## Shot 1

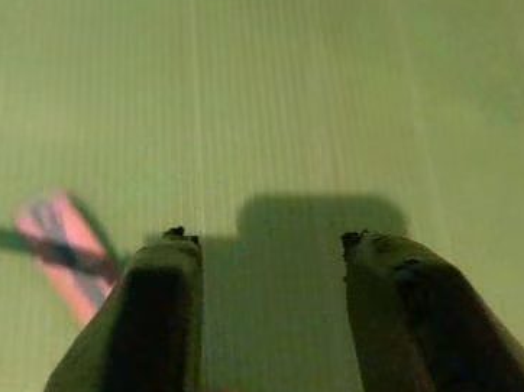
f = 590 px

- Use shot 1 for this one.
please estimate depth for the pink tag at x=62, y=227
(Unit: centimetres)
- 14.9cm
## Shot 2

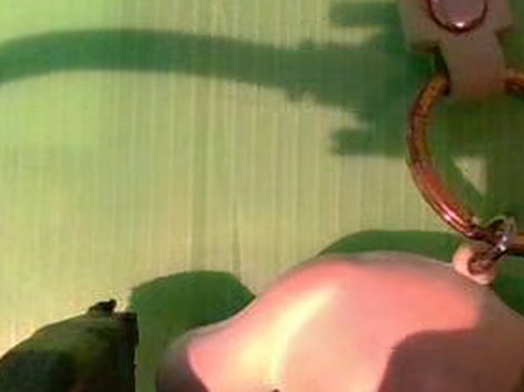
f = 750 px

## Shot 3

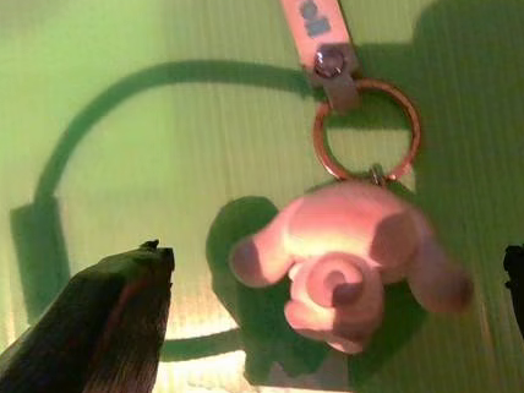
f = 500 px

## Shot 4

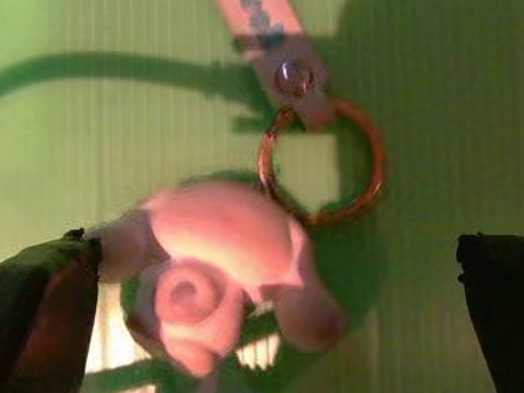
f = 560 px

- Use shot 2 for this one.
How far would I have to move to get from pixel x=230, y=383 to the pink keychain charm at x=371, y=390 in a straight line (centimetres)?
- 1.7cm
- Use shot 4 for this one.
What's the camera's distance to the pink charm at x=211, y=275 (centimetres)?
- 9.8cm
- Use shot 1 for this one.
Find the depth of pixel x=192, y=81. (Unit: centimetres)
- 17.5cm
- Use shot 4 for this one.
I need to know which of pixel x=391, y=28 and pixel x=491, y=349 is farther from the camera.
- pixel x=391, y=28
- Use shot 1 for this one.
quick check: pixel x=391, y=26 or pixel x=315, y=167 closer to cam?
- pixel x=315, y=167
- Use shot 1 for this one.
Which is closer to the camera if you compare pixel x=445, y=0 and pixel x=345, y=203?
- pixel x=345, y=203
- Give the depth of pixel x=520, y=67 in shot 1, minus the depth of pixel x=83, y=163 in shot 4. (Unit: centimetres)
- 7.5cm
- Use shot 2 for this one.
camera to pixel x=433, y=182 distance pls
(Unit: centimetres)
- 10.4cm
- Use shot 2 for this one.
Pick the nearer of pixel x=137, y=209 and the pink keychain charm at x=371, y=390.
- the pink keychain charm at x=371, y=390
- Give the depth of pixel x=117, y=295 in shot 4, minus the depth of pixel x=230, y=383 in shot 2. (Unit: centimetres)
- 2.3cm
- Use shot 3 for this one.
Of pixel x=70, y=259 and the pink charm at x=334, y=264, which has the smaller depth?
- the pink charm at x=334, y=264
